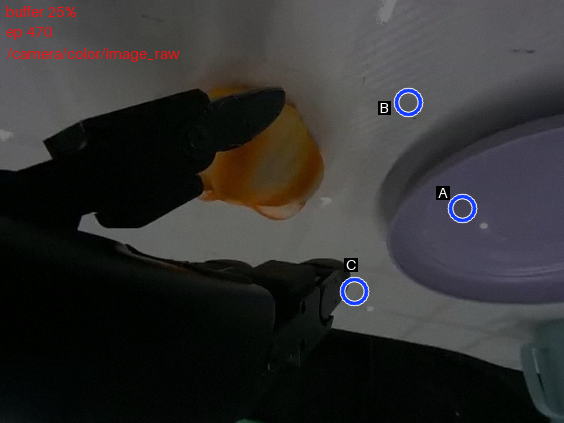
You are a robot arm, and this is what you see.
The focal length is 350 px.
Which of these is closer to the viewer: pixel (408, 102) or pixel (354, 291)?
pixel (408, 102)
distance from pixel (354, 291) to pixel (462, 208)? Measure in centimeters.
17.1
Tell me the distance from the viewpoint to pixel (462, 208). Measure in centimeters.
23.4
